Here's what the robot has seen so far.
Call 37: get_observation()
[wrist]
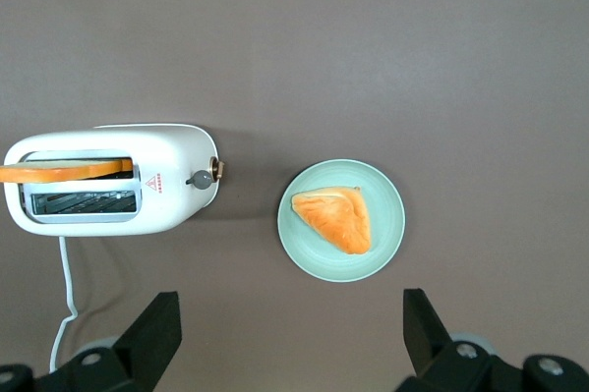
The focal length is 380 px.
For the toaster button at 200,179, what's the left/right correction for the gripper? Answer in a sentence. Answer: The lateral offset of the toaster button at 200,179 from the gripper fingertips is 138 mm to the left.
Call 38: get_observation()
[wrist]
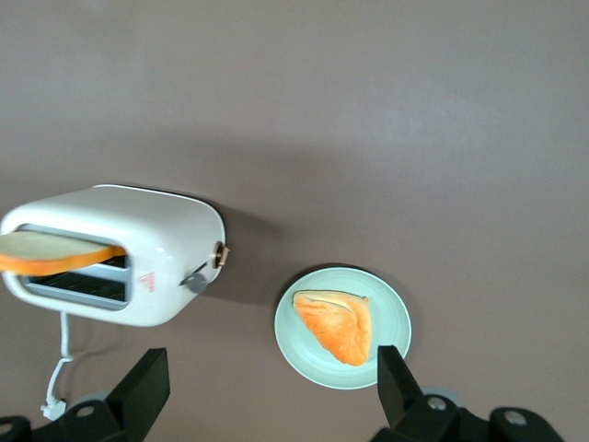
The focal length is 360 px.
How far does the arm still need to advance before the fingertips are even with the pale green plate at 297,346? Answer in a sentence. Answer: Depth-wise, along the approach, the pale green plate at 297,346 lies in front of the fingers by 379 mm.
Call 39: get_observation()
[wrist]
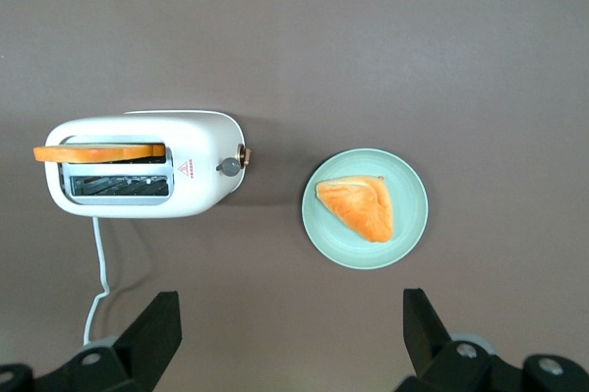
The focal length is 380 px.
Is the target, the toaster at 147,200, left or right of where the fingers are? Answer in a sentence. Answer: To line up with the toaster at 147,200, the gripper must shift left.
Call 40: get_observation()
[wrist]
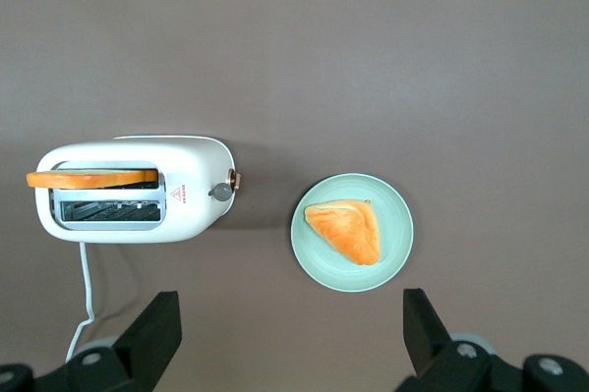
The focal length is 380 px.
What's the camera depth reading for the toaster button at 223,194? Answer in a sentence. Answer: From the viewpoint of this photo, the toaster button at 223,194 is 495 mm away.
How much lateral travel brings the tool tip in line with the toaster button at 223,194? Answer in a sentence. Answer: Taken left-right from the claw, the toaster button at 223,194 is located 116 mm to the left.
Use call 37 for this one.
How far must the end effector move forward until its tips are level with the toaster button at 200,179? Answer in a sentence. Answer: Measured along the approach axis, the fingertips are short of the toaster button at 200,179 by 316 mm.
